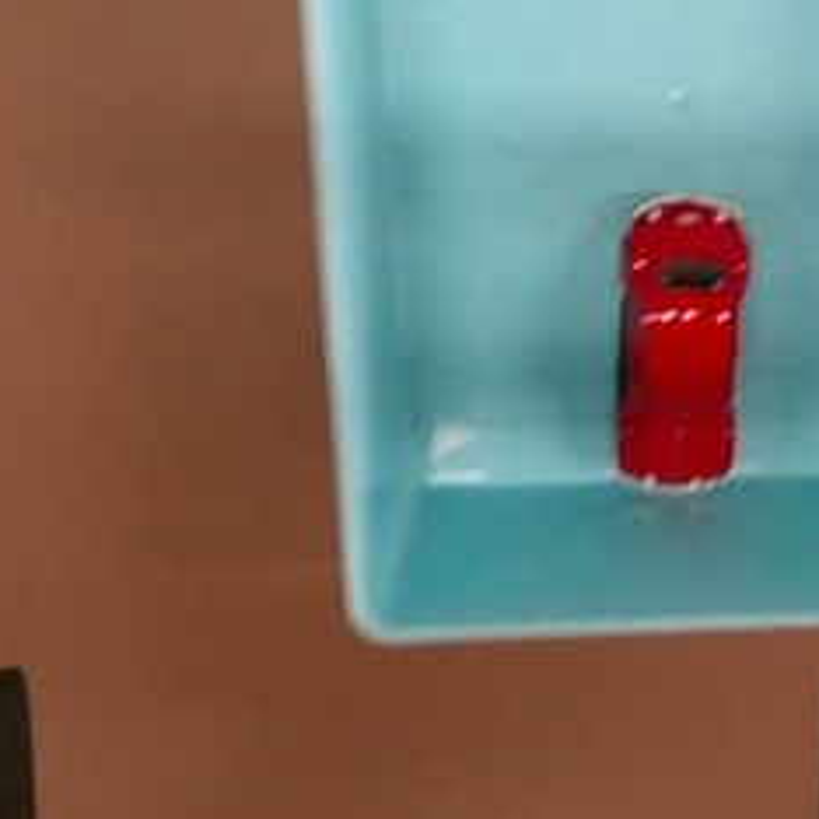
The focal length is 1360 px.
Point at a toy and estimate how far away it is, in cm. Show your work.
Location: (687, 341)
Edge pixels: (678, 489), (688, 198)
Apparent size = √((688 − 678)² + (489 − 198)²) = 291 px
Physical size ≈ 10.6 cm
Depth = focal length × physical size / apparent size = 1360 × 10.6 / 291 = 49.5 cm
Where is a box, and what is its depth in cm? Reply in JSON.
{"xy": [320, 78], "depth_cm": 41.0}
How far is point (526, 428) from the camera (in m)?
0.532
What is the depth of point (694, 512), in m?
0.512
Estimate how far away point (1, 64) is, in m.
0.502
